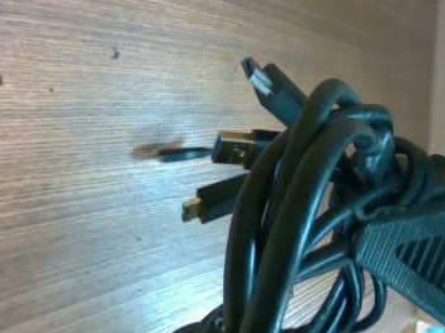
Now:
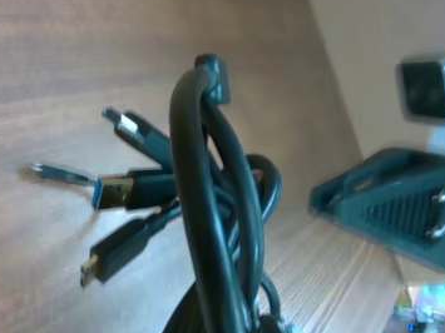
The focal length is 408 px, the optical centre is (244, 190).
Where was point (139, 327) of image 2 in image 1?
[156, 257]
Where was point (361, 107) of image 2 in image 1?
out of view
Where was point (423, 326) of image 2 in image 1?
out of view
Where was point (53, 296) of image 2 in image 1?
[83, 191]
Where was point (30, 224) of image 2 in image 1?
[86, 107]
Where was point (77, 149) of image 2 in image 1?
[159, 48]
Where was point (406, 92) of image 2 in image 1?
moved
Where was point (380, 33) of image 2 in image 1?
out of view
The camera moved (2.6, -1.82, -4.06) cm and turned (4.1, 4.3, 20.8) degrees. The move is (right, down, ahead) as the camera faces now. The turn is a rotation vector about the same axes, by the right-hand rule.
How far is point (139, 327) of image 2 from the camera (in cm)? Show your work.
In image 1: (156, 257)
Lens distortion: small
Corrected for the turn = (156, 257) rotated by (-4.1, -4.3, -20.8) degrees = (158, 322)
Shift in x = 158 - 139 = 19 px
Pixels from centre = 158 - 244 = -86 px
Depth = (focal length · move right - pixels from centre · move ahead) / shift = (408 · 2.6 - (-86) · (-4.06)) / 19 = (1060.8 - 349.16) / 19 = 711.64 / 19 = 37.5 cm
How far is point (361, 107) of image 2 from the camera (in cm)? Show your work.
In image 1: out of view, so can't triangulate
Depth by eye ≈ 86.6 cm
